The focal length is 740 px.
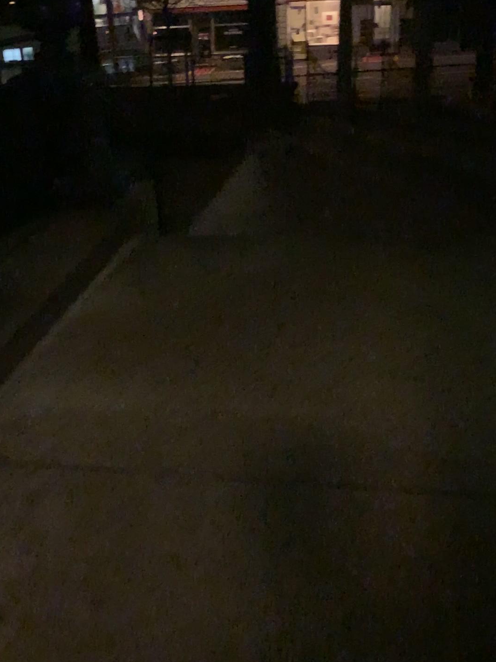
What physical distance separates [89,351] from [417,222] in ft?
8.02

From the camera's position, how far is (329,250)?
430cm

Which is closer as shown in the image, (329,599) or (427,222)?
(329,599)

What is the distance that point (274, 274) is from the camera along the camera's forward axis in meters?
3.97

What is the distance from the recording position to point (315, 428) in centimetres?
263

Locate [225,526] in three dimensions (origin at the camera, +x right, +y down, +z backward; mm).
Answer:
(-66, 576, -2176)

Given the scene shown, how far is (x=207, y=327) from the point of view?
3403 mm

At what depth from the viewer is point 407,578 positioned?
1.95 meters

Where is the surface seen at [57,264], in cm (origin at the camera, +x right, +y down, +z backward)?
(-98, -34, -381)

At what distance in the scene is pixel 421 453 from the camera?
247 cm

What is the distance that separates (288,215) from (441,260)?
1.27 meters

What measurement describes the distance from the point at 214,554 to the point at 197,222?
3.11m

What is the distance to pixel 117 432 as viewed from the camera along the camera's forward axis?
8.70 ft

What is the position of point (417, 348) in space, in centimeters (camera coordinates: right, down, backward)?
(71, 7, -314)

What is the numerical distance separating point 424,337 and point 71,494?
1.66 m

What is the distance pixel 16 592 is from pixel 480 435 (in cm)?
156

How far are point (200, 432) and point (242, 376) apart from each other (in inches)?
16.5

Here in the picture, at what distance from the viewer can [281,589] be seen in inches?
76.4

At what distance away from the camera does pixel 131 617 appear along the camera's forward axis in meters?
1.87
